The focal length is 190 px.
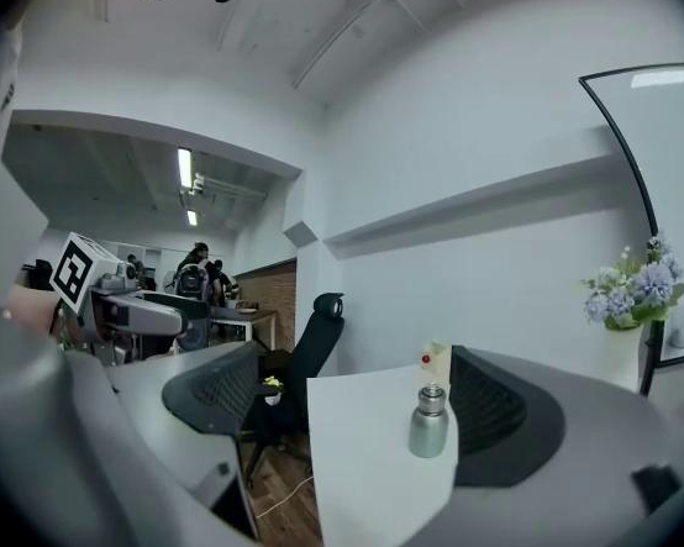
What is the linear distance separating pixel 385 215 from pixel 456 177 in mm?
426

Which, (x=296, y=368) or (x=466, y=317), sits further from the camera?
(x=296, y=368)

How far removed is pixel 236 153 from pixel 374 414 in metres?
1.88

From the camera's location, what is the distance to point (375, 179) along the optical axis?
1.08m

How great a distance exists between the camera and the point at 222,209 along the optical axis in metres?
4.37

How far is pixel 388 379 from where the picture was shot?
2.047 feet

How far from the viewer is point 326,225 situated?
146.9 centimetres

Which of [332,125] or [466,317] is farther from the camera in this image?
[332,125]

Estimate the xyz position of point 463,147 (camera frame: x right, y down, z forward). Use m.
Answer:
(0.562, -0.577, 0.649)

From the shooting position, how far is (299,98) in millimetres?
1533

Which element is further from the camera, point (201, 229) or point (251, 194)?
point (201, 229)

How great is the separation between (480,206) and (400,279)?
596 millimetres

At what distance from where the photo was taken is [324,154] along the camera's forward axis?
1.64 meters

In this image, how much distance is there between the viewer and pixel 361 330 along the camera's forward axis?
4.288 feet

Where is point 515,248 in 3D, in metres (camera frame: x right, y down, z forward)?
(0.750, -0.092, 0.617)

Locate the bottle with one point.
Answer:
(429, 427)

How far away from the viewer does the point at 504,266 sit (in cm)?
65.6

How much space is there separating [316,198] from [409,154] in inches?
34.52
